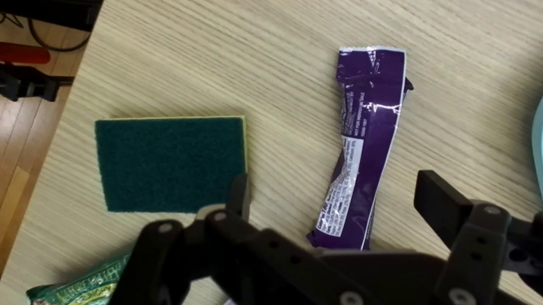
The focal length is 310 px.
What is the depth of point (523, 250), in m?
0.112
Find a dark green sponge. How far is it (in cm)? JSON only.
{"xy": [170, 164], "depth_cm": 22.1}
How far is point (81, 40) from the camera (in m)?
1.022
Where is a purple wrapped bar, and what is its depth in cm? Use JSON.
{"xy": [377, 126], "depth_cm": 18.7}
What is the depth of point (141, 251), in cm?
9.7
